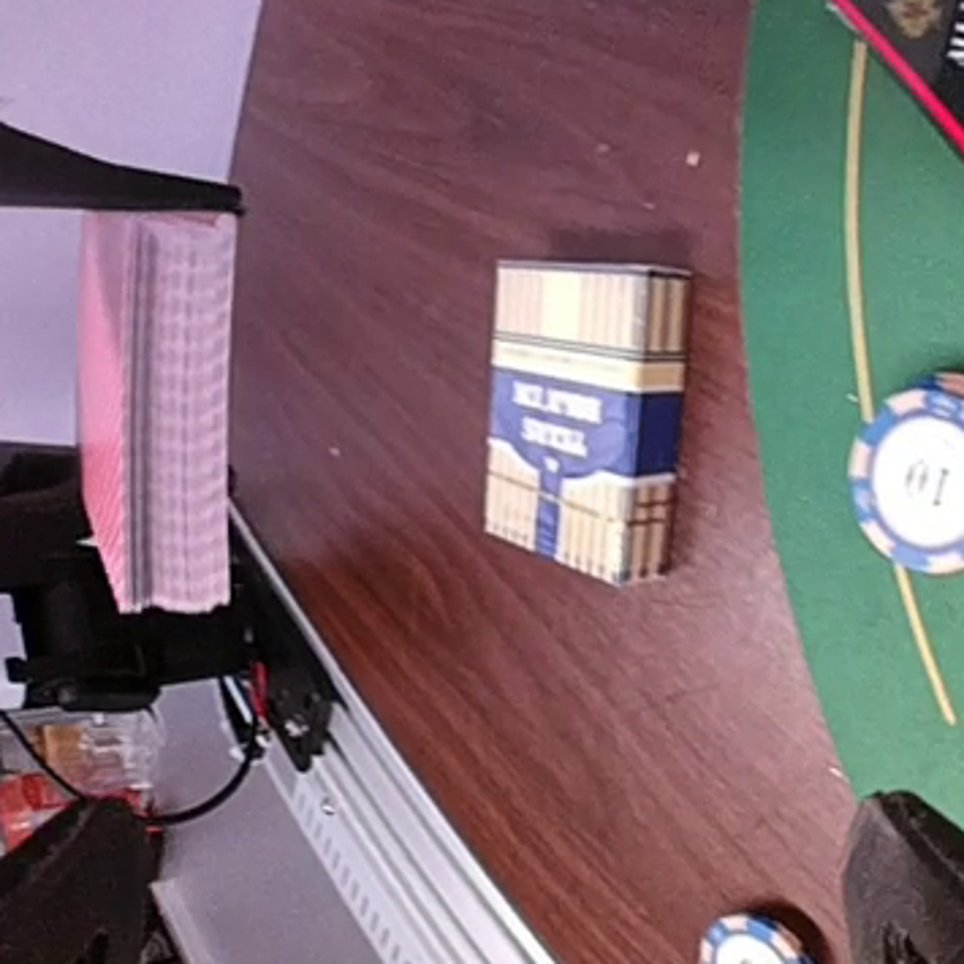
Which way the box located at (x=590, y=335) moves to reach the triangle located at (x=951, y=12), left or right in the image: right.
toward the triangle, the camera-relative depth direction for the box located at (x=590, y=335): closer
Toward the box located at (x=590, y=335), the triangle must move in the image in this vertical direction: down.
